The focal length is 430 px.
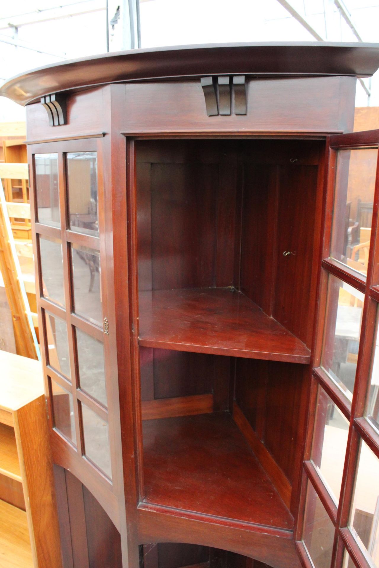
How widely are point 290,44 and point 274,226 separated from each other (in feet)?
2.16

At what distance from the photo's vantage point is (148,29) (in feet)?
10.7

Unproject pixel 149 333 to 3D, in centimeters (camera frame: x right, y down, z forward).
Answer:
(-13, 15, 133)

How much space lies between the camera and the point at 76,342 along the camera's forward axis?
4.81ft

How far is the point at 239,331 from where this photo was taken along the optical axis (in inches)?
53.0

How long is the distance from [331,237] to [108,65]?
68 centimetres

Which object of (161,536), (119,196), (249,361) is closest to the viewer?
(119,196)

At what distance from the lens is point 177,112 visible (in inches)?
41.4

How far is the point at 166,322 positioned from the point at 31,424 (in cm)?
81

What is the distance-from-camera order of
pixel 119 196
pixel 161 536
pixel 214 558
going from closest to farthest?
pixel 119 196, pixel 161 536, pixel 214 558

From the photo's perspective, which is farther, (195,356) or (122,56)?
(195,356)

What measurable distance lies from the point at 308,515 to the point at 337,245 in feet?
2.59

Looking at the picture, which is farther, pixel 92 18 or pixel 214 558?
pixel 92 18

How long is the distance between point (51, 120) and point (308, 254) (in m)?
0.89

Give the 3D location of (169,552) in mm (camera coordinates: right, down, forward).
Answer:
(-106, 1399, 2219)

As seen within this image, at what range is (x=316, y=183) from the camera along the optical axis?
1141 millimetres

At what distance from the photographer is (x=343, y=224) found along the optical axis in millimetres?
992

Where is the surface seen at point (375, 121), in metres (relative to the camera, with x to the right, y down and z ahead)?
(0.57, -0.50, 1.30)

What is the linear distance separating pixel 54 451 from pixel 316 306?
52.4 inches

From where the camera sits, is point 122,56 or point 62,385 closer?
point 122,56

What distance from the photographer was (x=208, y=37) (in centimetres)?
319

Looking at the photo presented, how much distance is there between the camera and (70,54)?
5.54 meters

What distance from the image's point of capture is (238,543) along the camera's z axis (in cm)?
135
